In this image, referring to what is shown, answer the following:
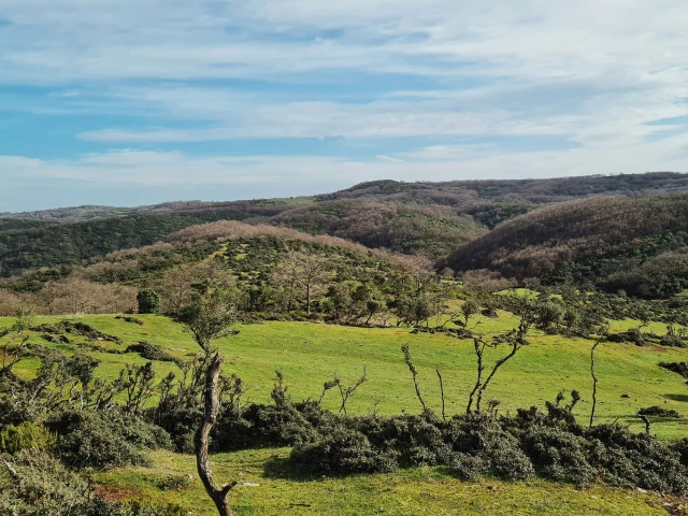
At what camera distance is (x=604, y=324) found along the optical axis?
6639 centimetres

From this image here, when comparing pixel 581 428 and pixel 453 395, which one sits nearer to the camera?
pixel 581 428

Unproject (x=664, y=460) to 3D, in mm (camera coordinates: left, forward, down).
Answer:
(-10398, 14662, 6593)

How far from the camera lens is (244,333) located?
154ft

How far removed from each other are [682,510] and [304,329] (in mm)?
40905

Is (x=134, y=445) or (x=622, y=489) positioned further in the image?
(x=134, y=445)

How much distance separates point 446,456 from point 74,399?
16.8 m

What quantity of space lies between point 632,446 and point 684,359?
45.5 metres

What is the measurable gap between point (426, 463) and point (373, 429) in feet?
8.87

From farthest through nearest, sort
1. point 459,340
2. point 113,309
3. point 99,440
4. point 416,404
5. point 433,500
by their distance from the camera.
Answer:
1. point 113,309
2. point 459,340
3. point 416,404
4. point 99,440
5. point 433,500

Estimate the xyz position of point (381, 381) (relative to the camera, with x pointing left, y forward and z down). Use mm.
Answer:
(-2870, 36161, 9328)

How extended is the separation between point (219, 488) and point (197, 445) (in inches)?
28.5

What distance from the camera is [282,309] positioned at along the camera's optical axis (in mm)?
67808

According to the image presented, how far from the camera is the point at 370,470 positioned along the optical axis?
15.4 metres

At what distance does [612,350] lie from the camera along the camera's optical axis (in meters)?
50.3

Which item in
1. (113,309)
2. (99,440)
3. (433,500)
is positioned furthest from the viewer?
(113,309)

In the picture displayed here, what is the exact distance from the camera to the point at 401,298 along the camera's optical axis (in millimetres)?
65959

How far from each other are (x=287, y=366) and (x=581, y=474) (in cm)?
2650

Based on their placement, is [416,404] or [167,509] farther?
[416,404]

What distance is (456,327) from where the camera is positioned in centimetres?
6139

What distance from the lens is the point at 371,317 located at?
66296 millimetres

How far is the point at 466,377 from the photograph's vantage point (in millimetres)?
40102

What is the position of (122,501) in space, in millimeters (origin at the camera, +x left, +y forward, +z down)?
(4932, 11321, 5478)
